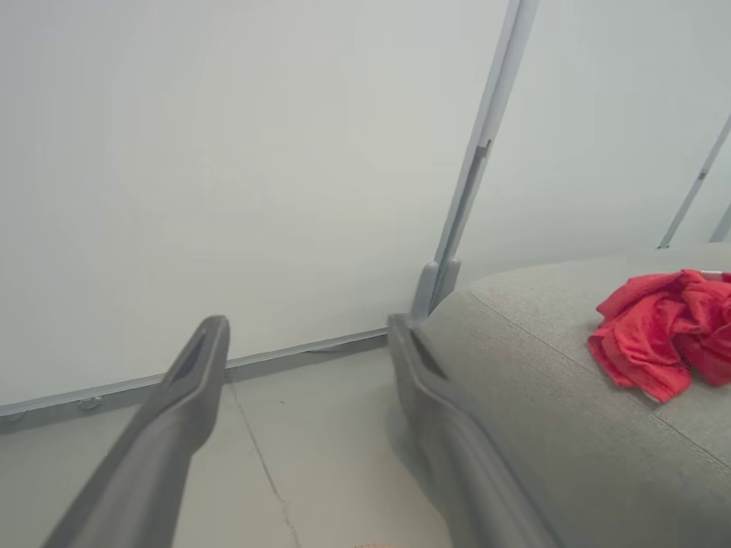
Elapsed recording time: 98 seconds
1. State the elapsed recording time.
98 seconds
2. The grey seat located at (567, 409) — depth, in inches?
roughly 17.8 in
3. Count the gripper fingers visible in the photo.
Two gripper fingers
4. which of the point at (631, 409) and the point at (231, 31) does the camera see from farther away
the point at (231, 31)
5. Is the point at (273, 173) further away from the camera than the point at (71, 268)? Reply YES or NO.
YES
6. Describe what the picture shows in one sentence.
Two grey gripper fingers reach toward a pale floor and white partition panels, with a crumpled red cloth lying on a rounded grey upholstered surface at the right.
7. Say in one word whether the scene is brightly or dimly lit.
Brightly
